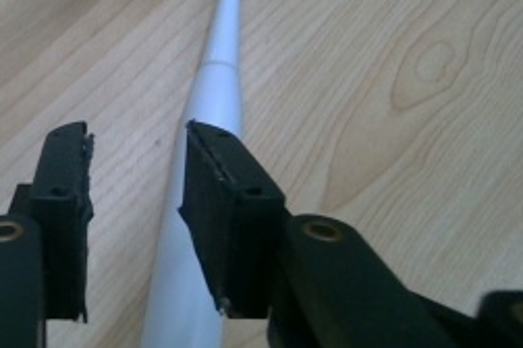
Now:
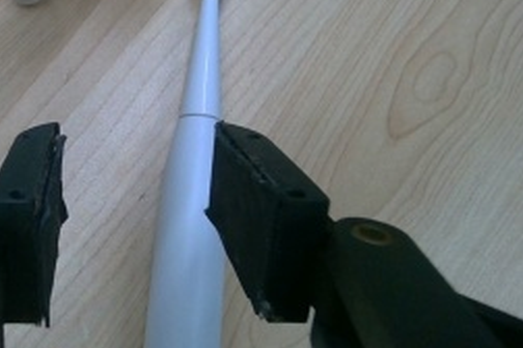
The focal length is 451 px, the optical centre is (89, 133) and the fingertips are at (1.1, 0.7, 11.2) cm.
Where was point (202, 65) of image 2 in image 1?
[224, 24]
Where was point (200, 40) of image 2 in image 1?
[223, 5]
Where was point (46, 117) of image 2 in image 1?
[72, 66]
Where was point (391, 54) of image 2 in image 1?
[395, 39]
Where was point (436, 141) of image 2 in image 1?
[436, 116]
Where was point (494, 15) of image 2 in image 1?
[489, 14]
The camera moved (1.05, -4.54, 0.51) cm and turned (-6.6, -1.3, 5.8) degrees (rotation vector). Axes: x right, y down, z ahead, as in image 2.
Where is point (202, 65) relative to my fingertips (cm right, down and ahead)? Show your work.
Same point in image 1: (224, 24)
Lens distortion: small
Corrected for the turn = (224, 24) rotated by (6.6, 1.3, -5.8) degrees = (226, -48)
Parallax in y = -48 - 65 = -113 px
Pixels from centre = -48 - 133 = -181 px
Depth = (focal length · move down - pixels from centre · move ahead) / parallax = (451 · (-4.54) - (-181) · 0.51) / (-113) = (-2047.54 - (-92.31)) / (-113) = -1955.23 / (-113) = 17.3 cm
Right of the camera = (x - centre x) · depth / focal length = (202 - 89) · 17.3 / 451 = 4.3 cm
Down from the camera = (y - centre y) · depth / focal length = (65 - 133) · 17.3 / 451 = -2.6 cm
Offset = (right, down, depth) - fingertips = (4.3, -2.6, 17.3) - (1.1, 0.7, 11.2) = (3.2, -3.3, 6.1) cm
Between the fingers? no
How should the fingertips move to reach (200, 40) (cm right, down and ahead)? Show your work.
Same point in image 1: (223, 5)
Lens distortion: small
Corrected for the turn = (223, 5) rotated by (6.6, 1.3, -5.8) degrees = (223, -69)
Parallax in y = -69 - 40 = -109 px
Pixels from centre = -69 - 133 = -202 px
Depth = (focal length · move down - pixels from centre · move ahead) / parallax = (451 · (-4.54) - (-202) · 0.51) / (-109) = (-2047.54 - (-103.02)) / (-109) = -1944.52 / (-109) = 17.8 cm
Right of the camera = (x - centre x) · depth / focal length = (200 - 89) · 17.8 / 451 = 4.4 cm
Down from the camera = (y - centre y) · depth / focal length = (40 - 133) · 17.8 / 451 = -3.7 cm
Offset = (right, down, depth) - fingertips = (4.4, -3.7, 17.8) - (1.1, 0.7, 11.2) = (3.3, -4.4, 6.6) cm
Between the fingers? no
